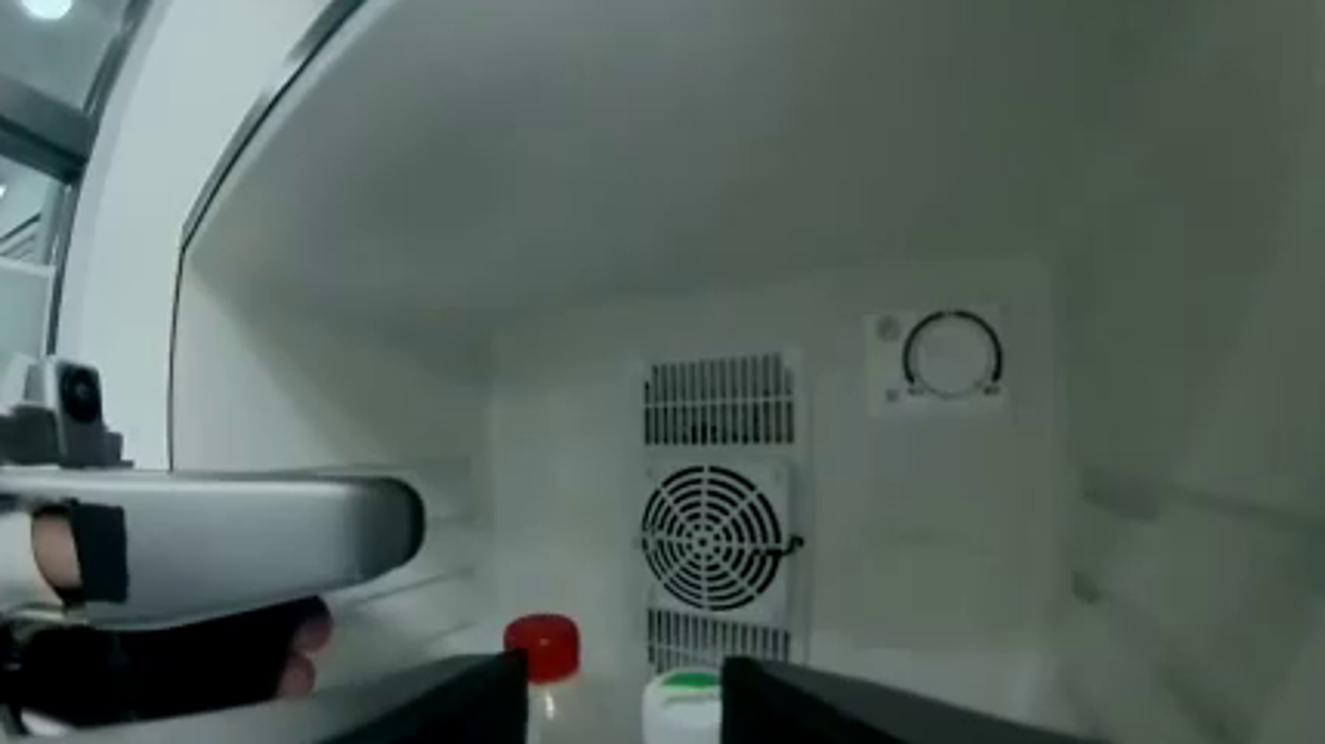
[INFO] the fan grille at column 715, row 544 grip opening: 80 millimetres
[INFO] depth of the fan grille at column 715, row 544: 240 millimetres
